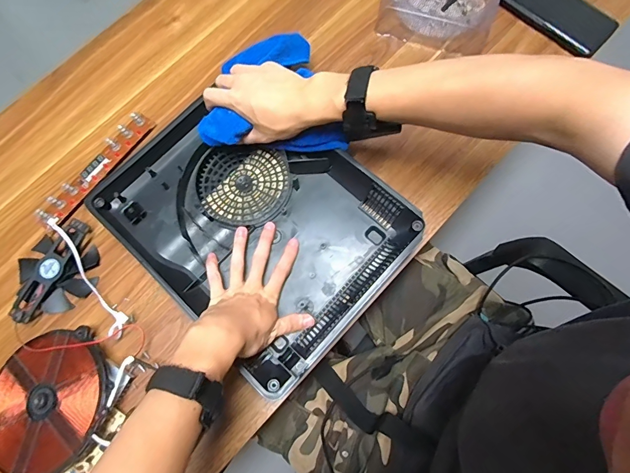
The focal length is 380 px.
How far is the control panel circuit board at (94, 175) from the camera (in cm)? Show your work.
Opposite edges: (146, 117), (43, 223)
Actual size ≈ 21.0 cm
Size in pixels = sqrt((146 - 43)^2 + (223 - 117)^2) = 148 px
Distance = focal length * actual size / size in pixels = 380 * 21.0 / 148 = 53.9 cm
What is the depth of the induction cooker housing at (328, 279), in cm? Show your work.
Opposite edges: (161, 131), (354, 322)
Actual size ≈ 34.6 cm
Size in pixels = sqrt((354 - 161)^2 + (322 - 131)^2) = 272 px
Distance = focal length * actual size / size in pixels = 380 * 34.6 / 272 = 48.3 cm
